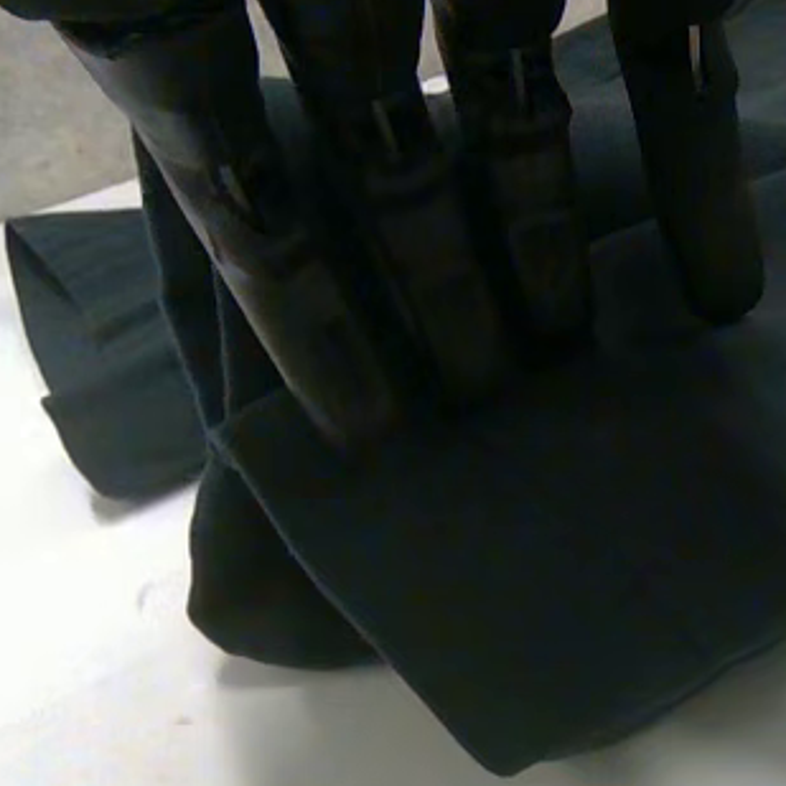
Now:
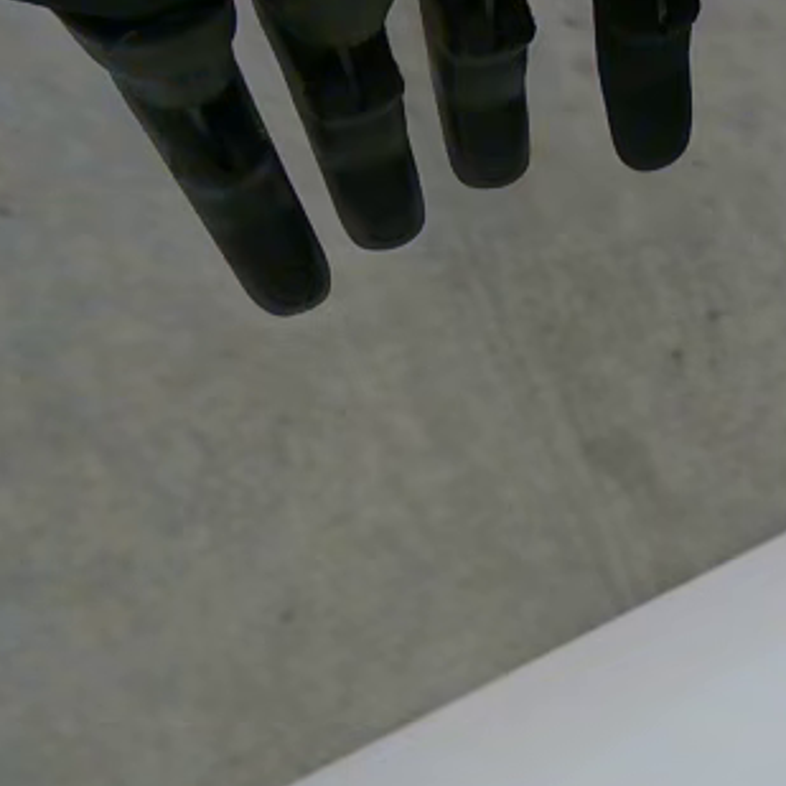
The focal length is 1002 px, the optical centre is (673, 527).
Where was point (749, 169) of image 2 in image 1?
out of view
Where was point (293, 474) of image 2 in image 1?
out of view
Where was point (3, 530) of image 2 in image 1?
out of view
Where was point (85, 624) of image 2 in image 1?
out of view
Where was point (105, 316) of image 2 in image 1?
out of view
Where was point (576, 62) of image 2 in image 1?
out of view
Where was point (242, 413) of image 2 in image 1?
out of view
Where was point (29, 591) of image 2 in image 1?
out of view
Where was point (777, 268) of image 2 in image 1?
out of view
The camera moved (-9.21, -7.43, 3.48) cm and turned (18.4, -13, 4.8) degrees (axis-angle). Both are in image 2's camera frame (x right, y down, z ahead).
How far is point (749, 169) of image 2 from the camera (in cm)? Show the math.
Match in image 1: out of view, so can't triangulate
Estimated depth ≈ 71.5 cm
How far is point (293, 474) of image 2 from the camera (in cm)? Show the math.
Match in image 1: out of view, so can't triangulate
Estimated depth ≈ 62.6 cm
